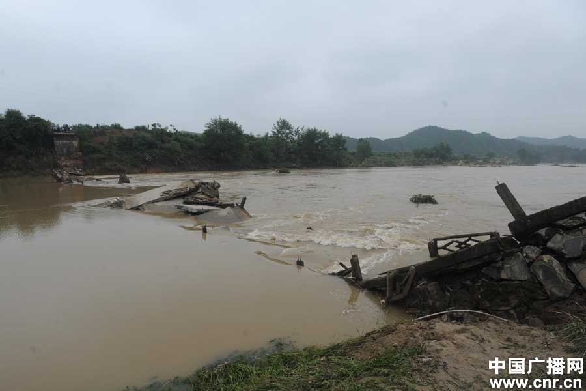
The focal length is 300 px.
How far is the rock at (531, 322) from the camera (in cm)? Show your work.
Opposite edges: (521, 320), (544, 323)
Real size ~ 29.2 cm
Apparent size = sqrt((544 - 521)**2 + (323 - 320)**2) = 23 px
Depth = focal length * real size / apparent size = 300 * 29.2 / 23 = 380.9 cm
